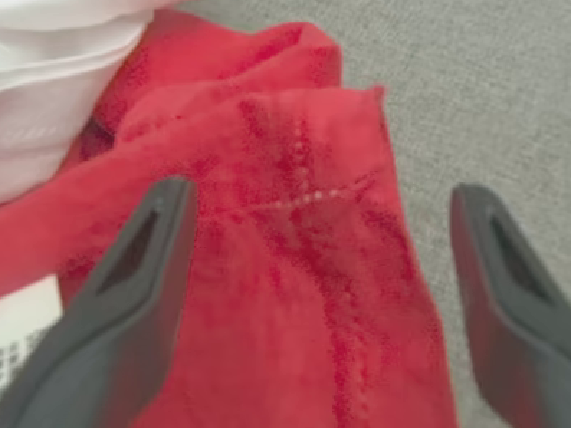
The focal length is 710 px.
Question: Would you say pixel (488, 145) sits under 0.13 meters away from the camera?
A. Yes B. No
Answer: B

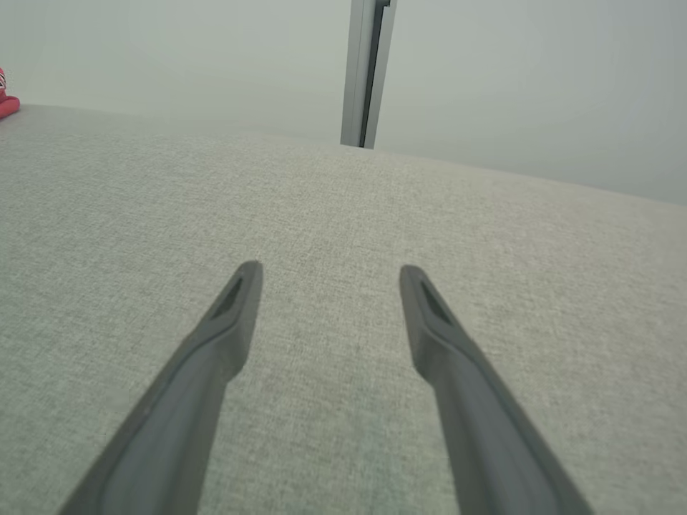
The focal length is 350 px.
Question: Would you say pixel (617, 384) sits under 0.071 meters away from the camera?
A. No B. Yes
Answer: A

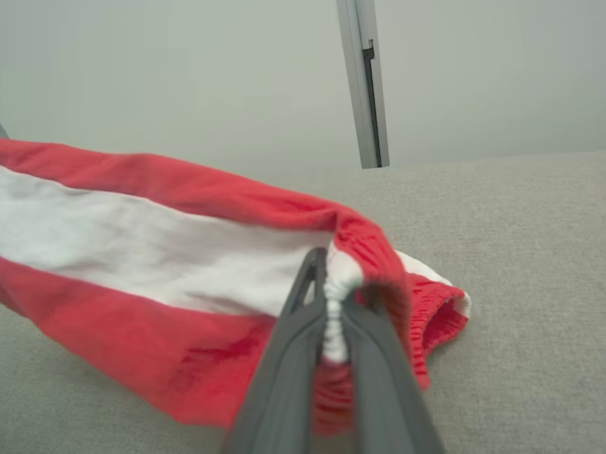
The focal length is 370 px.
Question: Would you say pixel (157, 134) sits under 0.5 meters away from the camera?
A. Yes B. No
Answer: B

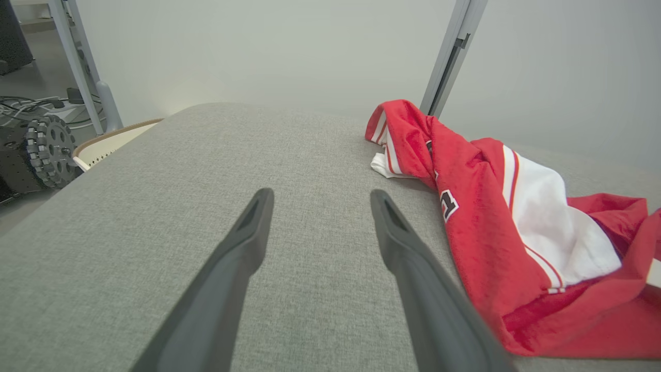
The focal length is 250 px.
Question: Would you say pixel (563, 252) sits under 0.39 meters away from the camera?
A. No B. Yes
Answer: B

